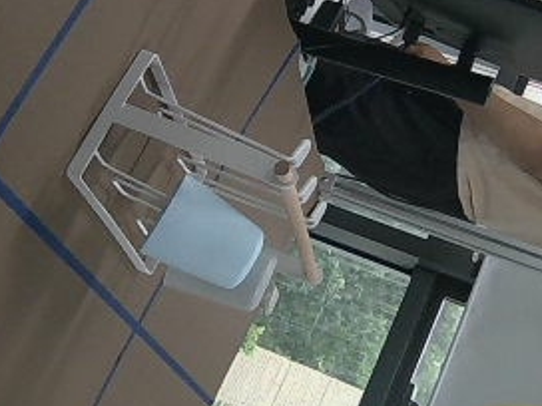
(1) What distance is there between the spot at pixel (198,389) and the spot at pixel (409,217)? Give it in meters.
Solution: Roughly 0.413m.
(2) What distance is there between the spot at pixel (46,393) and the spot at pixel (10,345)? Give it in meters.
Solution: Roughly 0.109m.
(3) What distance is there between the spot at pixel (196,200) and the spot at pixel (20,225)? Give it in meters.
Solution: Roughly 0.136m.
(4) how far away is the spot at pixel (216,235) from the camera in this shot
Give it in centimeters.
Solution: Roughly 74.0cm.
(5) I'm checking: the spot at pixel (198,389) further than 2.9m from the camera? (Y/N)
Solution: N.
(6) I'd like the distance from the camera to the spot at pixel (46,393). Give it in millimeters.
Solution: Roughly 876mm.
